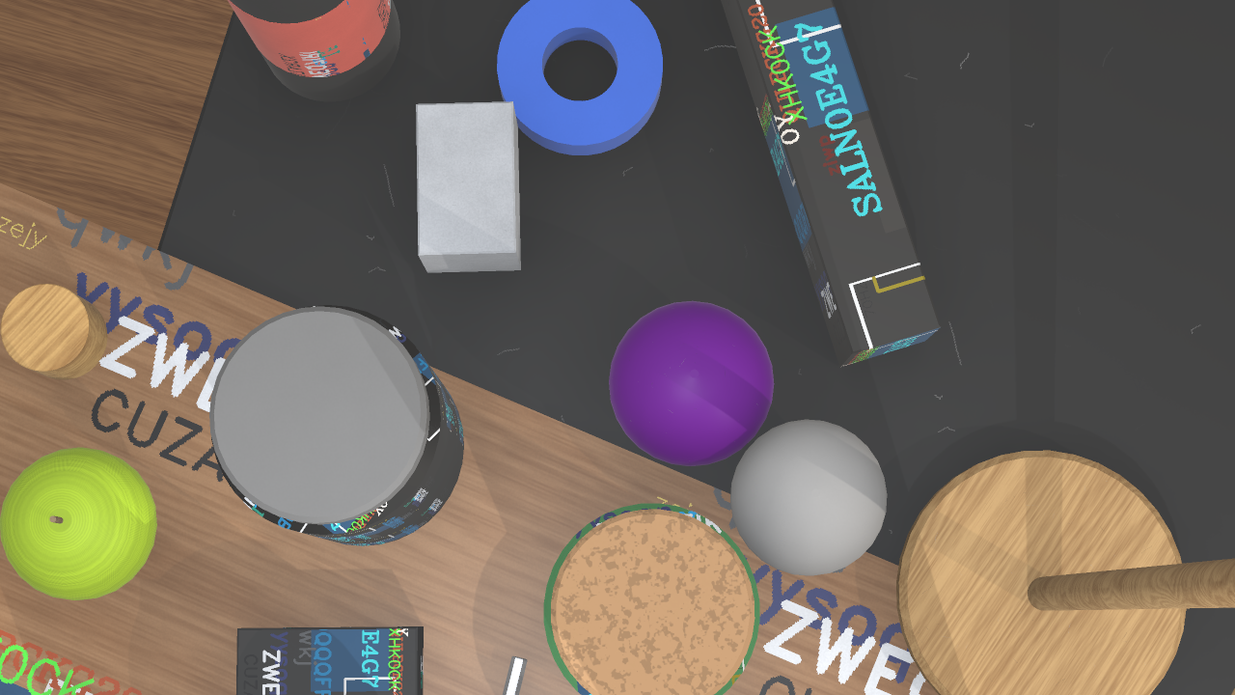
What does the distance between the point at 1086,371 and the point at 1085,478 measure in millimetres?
49

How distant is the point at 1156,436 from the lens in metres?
0.85

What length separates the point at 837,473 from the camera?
2.564ft

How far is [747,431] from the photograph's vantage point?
79.9 cm

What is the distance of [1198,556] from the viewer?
840 millimetres

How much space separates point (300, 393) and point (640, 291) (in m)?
0.20

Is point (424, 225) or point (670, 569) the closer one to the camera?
point (670, 569)

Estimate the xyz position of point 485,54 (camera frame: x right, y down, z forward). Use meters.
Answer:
(-0.057, -0.126, 0.868)

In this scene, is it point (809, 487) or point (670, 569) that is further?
point (809, 487)

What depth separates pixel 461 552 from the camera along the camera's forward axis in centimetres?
83.7

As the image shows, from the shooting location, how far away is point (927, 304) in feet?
2.66

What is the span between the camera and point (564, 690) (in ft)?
2.72

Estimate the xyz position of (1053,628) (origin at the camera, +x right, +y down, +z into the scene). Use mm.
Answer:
(177, 114, 820)

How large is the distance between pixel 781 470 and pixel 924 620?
0.10 meters

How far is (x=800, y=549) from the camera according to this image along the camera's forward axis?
2.574 feet

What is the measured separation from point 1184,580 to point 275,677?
374mm
